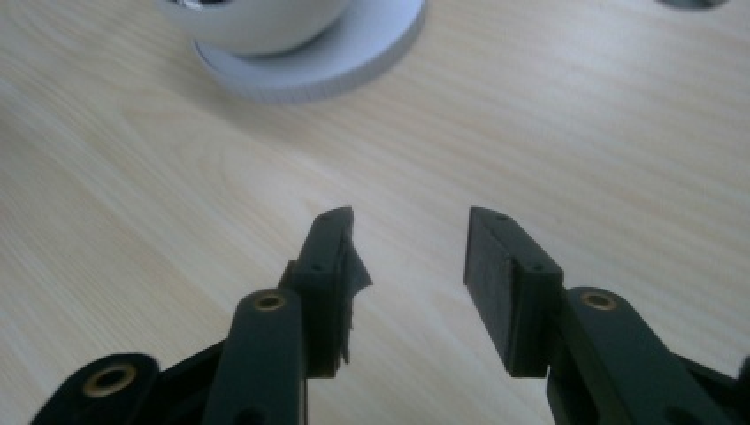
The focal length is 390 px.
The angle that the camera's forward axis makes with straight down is 28 deg.
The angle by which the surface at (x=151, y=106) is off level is 0 deg.
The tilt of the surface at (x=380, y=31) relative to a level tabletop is 2 deg.
